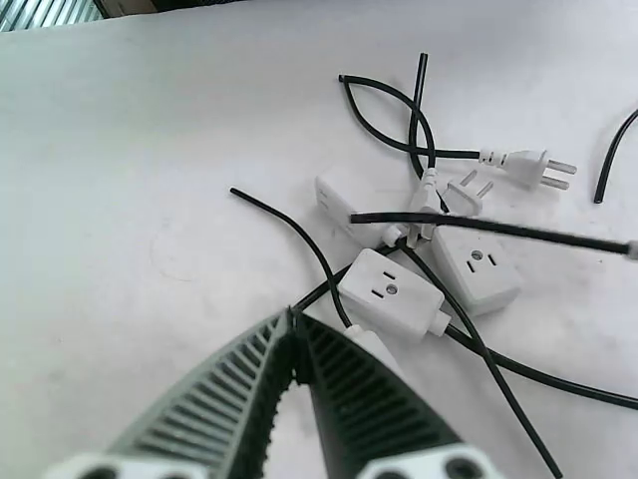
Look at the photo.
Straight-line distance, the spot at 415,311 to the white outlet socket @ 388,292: 0.015 meters.
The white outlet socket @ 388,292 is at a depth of 0.212 meters.
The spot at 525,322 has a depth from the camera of 0.215 meters.
